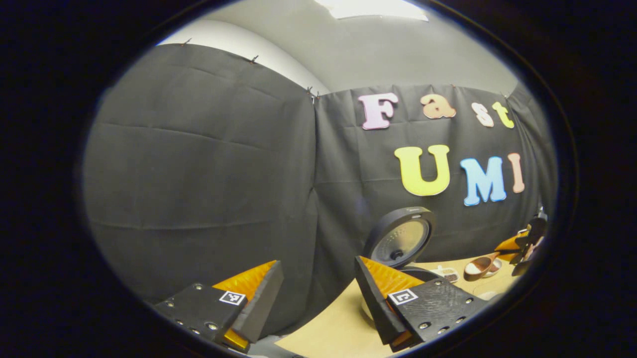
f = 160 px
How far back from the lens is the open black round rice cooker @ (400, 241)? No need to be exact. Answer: 40 centimetres
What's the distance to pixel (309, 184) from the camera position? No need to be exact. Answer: 106 centimetres
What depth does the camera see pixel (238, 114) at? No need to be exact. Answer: 66 centimetres
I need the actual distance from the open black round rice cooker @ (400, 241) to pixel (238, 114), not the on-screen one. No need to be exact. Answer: 92 centimetres
